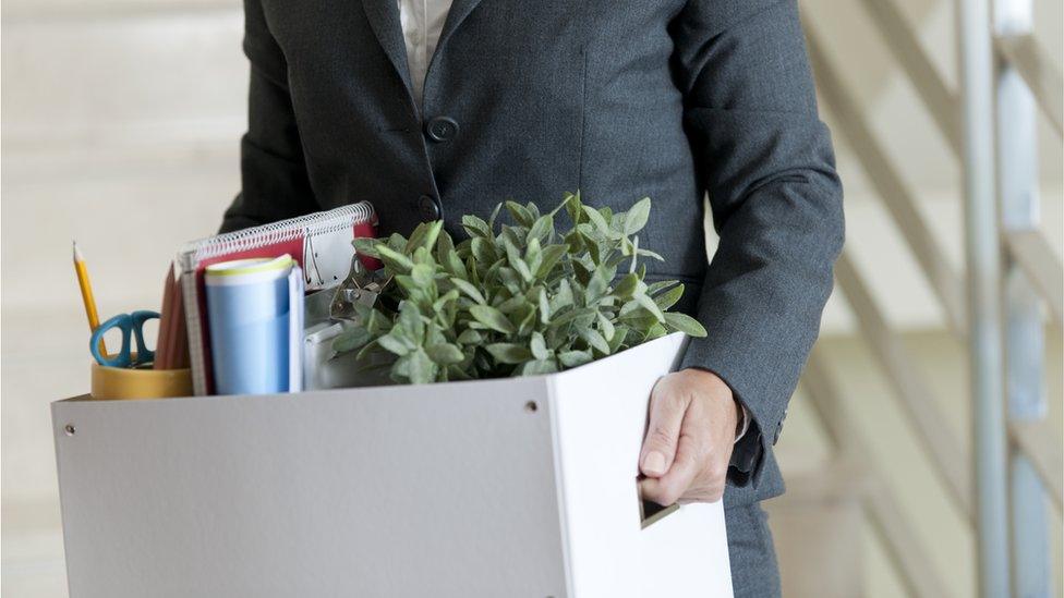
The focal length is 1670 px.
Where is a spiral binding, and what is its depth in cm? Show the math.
Pixel: (276, 232)
Opposite edges: (180, 254), (372, 210)
Apparent size = √((372 − 180)² + (254 − 210)²) = 197 px
Physical size ≈ 14.3 cm
Depth = focal length × physical size ÷ apparent size = 1670 × 14.3 ÷ 197 = 121.2 cm
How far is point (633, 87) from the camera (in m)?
1.40
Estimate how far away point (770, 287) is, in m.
1.32
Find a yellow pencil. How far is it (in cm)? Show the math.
Pixel: (87, 293)
Opposite edges: (74, 242), (103, 354)
Apparent size = √((103 − 74)² + (354 − 242)²) = 116 px
Physical size ≈ 8.3 cm
Depth = focal length × physical size ÷ apparent size = 1670 × 8.3 ÷ 116 = 119.5 cm
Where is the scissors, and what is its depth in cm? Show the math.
Pixel: (128, 331)
Opposite edges: (97, 362), (158, 313)
Apparent size = √((158 − 97)² + (362 − 313)²) = 78 px
Physical size ≈ 5.6 cm
Depth = focal length × physical size ÷ apparent size = 1670 × 5.6 ÷ 78 = 119.9 cm
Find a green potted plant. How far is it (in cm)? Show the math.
Pixel: (514, 294)
Opposite edges: (337, 340), (680, 284)
Apparent size = √((680 − 337)² + (340 − 284)²) = 348 px
Physical size ≈ 24.2 cm
Depth = focal length × physical size ÷ apparent size = 1670 × 24.2 ÷ 348 = 116.1 cm
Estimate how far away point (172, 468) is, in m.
1.14
